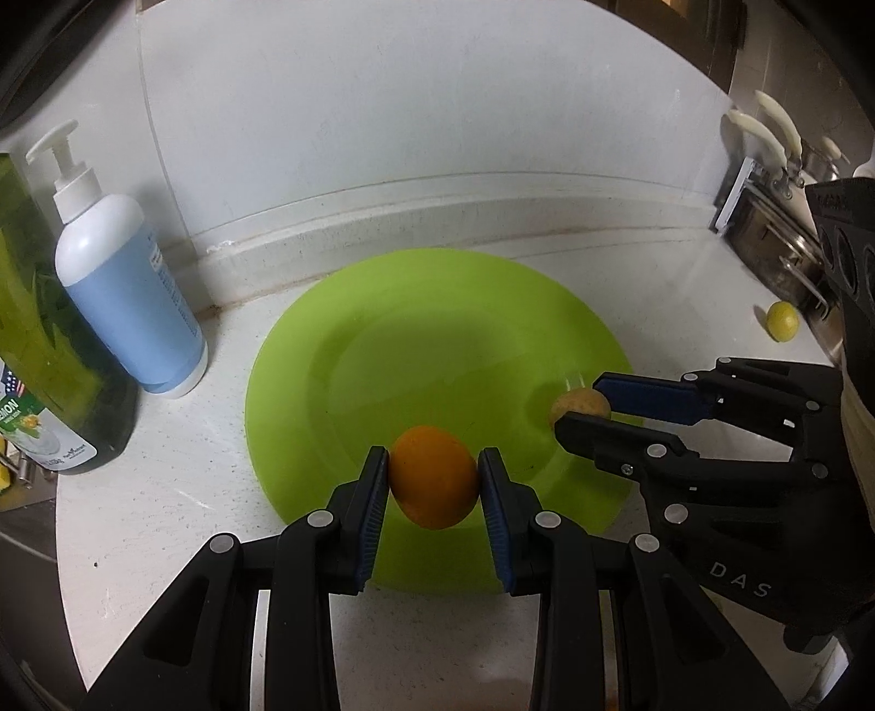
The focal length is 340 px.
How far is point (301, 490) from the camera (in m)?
0.138
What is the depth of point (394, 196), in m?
0.232
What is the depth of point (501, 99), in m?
0.192
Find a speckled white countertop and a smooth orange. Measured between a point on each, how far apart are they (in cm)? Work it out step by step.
Speckled white countertop: pixel (164, 493), depth ~ 14.1 cm
Smooth orange: pixel (432, 476), depth ~ 10.2 cm
Offset in the image plane ~ 16.2 cm
Depth offset = 14.1 - 10.2 = 3.9 cm
Total distance = sqrt(offset in the image plane**2 + depth offset**2) = sqrt(16.2**2 + 3.9**2) = 16.7 cm
